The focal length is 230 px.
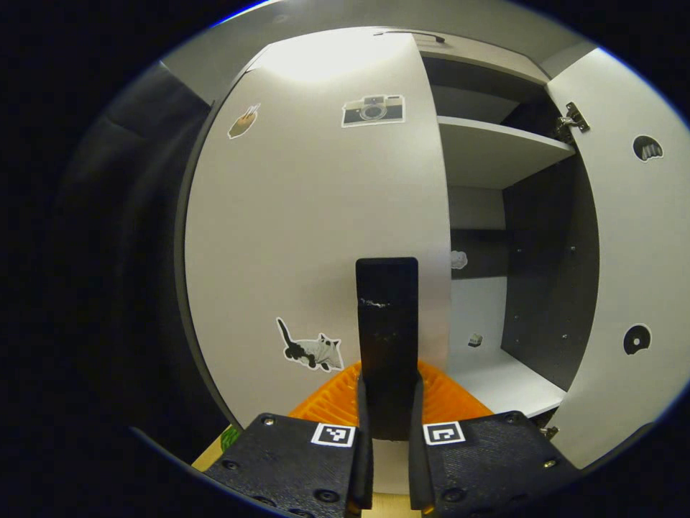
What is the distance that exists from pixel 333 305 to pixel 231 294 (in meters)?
0.094

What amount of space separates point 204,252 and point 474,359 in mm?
555

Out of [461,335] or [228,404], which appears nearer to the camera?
[228,404]

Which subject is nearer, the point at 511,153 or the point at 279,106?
the point at 279,106

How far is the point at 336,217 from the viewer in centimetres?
16.6

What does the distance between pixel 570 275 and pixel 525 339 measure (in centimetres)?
20.6

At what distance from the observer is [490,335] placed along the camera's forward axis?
44.5 cm

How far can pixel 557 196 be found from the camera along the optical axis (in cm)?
23.4

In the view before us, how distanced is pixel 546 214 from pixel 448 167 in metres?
0.201

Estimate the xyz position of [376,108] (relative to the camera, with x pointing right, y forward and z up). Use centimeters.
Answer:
(2.0, 16.2, 15.2)

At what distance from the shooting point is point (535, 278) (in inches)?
12.64

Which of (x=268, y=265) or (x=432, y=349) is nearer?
(x=432, y=349)

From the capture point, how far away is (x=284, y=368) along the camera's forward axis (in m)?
0.180

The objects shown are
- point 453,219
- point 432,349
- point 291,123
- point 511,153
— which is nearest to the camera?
point 432,349

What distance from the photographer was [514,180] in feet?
1.147

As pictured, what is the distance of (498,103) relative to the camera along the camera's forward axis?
275 mm

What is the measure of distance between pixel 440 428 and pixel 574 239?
0.345 meters

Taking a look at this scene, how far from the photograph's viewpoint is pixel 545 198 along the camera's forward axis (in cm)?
27.0

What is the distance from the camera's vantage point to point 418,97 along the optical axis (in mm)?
154

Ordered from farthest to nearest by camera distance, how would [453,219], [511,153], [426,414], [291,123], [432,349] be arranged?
[453,219], [511,153], [291,123], [432,349], [426,414]

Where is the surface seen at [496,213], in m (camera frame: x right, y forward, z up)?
(0.339, 0.432, 0.122)

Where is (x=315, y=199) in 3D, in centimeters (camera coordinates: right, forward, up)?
(-2.3, 16.9, 5.1)

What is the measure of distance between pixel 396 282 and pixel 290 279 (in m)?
0.094
